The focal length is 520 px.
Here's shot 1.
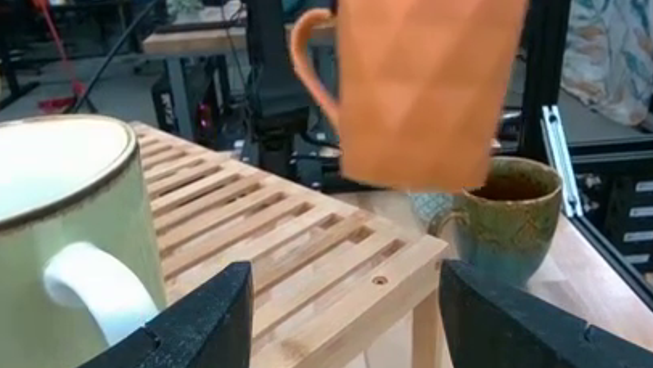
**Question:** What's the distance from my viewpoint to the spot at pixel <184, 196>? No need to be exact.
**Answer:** The spot at pixel <184, 196> sits about 41 centimeters away.

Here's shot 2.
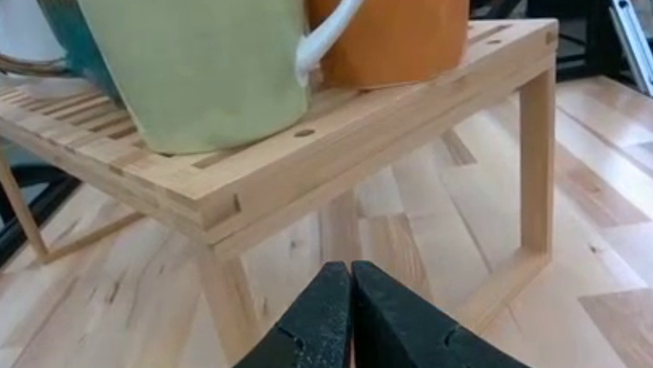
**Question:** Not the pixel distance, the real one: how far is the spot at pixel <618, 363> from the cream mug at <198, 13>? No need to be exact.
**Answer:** 29 centimeters

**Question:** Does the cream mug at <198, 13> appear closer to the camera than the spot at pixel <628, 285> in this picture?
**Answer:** yes

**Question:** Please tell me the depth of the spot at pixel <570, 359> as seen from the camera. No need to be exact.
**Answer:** Around 30 centimeters.

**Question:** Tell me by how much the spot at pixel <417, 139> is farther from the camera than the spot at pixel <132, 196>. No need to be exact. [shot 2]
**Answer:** About 5 centimeters.

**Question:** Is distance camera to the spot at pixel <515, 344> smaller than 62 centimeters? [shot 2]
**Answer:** yes

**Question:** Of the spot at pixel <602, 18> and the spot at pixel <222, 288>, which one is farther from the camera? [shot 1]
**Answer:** Farther: the spot at pixel <602, 18>

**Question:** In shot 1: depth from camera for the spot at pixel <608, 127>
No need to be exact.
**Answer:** Maybe 348 centimeters.

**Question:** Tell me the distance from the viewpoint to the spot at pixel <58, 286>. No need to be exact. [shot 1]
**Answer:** I'd say 14 centimeters.

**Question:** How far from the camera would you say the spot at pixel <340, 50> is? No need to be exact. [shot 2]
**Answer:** 23 centimeters, roughly.

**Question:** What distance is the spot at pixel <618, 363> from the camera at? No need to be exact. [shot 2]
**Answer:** Its depth is about 29 centimeters.

